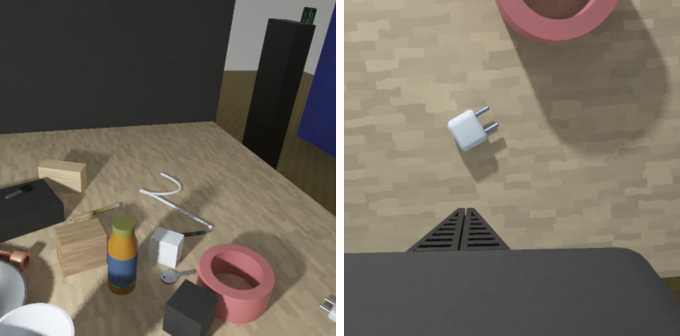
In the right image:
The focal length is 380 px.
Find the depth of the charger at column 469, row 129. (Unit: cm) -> 37.2 cm
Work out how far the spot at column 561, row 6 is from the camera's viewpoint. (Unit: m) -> 0.363 m
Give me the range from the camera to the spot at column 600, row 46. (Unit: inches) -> 14.8 in
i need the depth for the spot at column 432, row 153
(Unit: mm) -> 393 mm
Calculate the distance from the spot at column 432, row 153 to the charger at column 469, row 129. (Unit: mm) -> 51 mm
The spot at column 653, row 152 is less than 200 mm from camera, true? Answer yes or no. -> No
